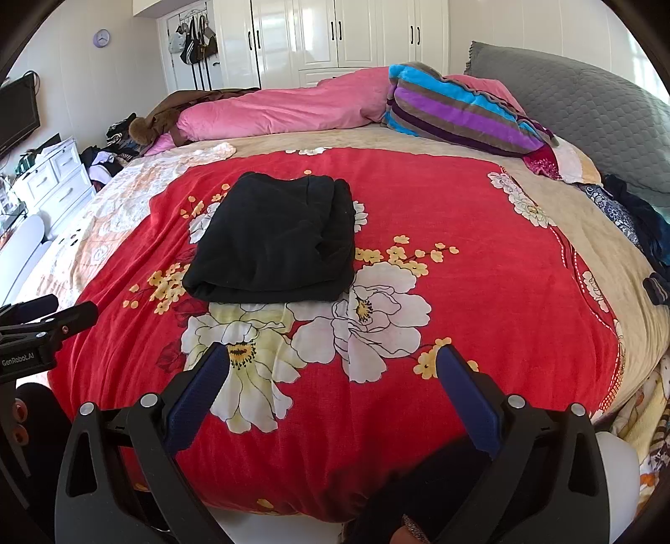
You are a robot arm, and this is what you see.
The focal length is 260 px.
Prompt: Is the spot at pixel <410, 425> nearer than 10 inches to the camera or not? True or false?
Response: true

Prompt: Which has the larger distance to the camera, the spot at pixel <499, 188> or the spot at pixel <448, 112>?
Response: spot at pixel <448, 112>

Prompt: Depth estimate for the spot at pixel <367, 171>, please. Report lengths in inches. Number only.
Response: 19.7

